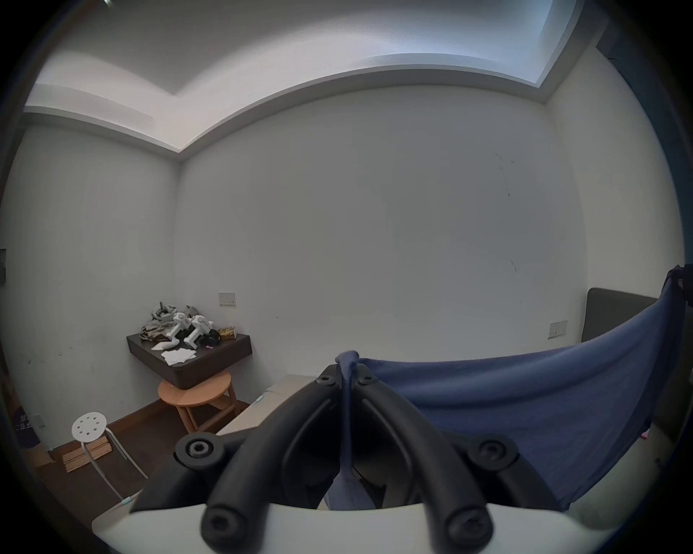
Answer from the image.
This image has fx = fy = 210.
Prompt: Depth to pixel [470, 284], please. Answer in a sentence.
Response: I'd estimate 92.9 cm.

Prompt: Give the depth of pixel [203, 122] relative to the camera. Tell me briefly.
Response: About 121.8 cm from the camera.

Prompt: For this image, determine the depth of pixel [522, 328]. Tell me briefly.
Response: Around 85.4 cm.

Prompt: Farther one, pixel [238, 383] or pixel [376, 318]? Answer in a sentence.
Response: Pixel [238, 383] lies farther out.

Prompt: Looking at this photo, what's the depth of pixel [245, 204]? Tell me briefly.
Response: Approximately 122.1 cm.

